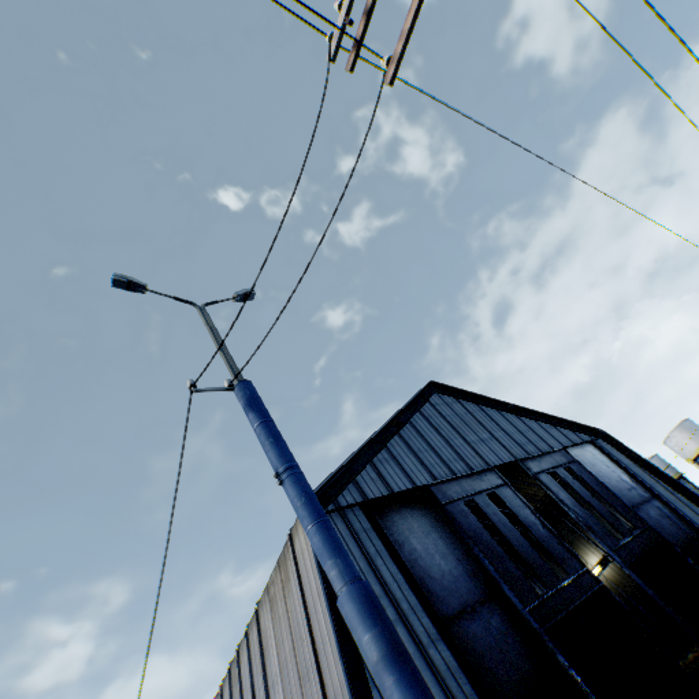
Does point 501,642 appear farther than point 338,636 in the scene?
Yes

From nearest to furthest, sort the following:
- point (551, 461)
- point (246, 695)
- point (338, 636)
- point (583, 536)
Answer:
point (338, 636), point (246, 695), point (551, 461), point (583, 536)

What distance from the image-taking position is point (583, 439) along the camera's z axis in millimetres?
26864

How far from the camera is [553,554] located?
55.3ft

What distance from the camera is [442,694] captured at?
11.3 meters

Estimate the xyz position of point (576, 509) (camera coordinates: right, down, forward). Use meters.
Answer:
(10.75, 7.55, 19.94)

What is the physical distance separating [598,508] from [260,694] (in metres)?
16.6

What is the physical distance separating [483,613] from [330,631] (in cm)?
574

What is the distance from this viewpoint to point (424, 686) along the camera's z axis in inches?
119

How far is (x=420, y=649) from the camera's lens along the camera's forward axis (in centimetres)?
1213

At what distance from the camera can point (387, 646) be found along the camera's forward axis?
10.4 ft

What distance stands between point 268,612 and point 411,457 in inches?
313

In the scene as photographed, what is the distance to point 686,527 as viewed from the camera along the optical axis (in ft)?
73.2

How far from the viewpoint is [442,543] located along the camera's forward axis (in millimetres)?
16294

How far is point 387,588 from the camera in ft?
43.9

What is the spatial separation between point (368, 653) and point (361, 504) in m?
12.9

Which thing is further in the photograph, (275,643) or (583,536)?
(583,536)

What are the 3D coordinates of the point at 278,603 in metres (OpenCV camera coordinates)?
(-2.36, 8.71, 15.28)

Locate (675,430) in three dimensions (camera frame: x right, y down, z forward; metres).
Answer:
(37.33, 9.27, 47.48)

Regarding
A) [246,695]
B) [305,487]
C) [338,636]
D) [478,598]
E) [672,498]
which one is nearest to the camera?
[305,487]

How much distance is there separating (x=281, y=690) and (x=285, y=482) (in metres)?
13.6

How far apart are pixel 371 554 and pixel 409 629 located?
2.42 metres
